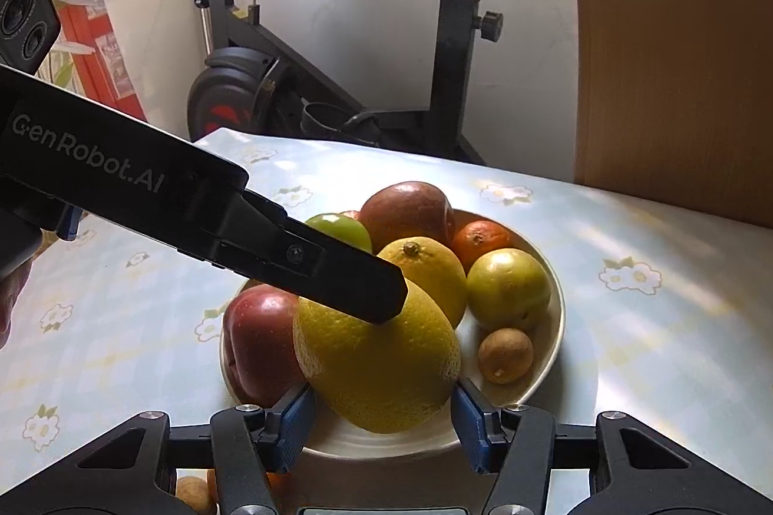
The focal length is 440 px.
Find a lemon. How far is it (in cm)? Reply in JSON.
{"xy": [389, 376], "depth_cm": 12.0}
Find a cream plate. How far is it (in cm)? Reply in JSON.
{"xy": [333, 439], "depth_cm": 20.5}
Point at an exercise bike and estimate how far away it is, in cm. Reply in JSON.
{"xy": [254, 86], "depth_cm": 91.1}
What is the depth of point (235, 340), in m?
0.200
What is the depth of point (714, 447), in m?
0.162
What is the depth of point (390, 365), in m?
0.120
